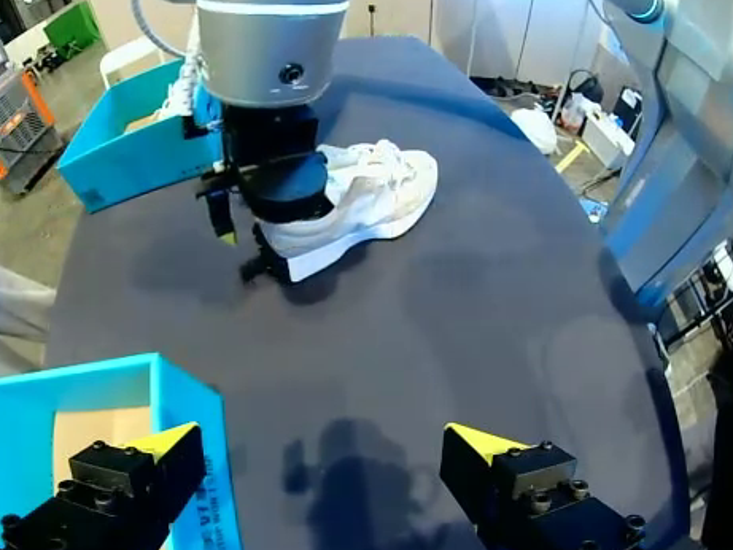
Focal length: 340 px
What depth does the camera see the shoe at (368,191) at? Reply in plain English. The shoe at (368,191) appears at a camera distance of 15.3 in.
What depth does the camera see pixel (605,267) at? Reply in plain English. Pixel (605,267) appears at a camera distance of 18.2 in.
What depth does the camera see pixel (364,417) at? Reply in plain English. Pixel (364,417) appears at a camera distance of 13.4 in.
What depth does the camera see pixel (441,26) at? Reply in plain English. Pixel (441,26) appears at a camera distance of 71.6 in.
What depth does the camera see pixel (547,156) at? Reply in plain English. Pixel (547,156) appears at a camera distance of 74.3 in.
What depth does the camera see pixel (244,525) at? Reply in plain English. Pixel (244,525) appears at a camera distance of 10.5 in.
